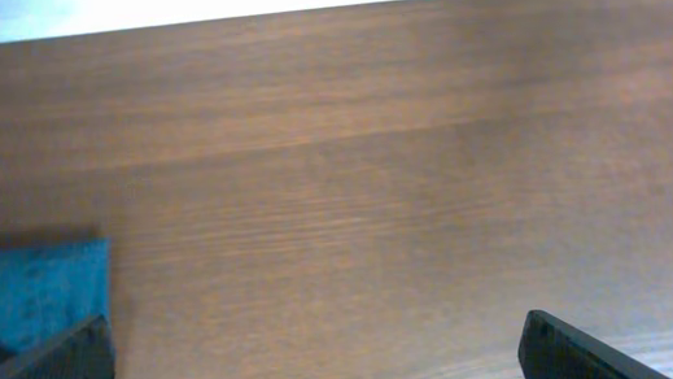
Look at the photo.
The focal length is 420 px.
<question>In this picture, how far from the camera is the spot at (92, 331)?</question>
<answer>3.4 inches</answer>
<question>the depth at the spot at (374, 121)?</question>
<answer>17.4 inches</answer>
<question>Please tell me the depth of the spot at (371, 158) as seen from the camera.</question>
<answer>17.1 inches</answer>
<question>distance camera the spot at (595, 38)</question>
<answer>19.0 inches</answer>
<question>What's the distance between the spot at (371, 158) and the spot at (92, 331)?</question>
<answer>14.3 inches</answer>
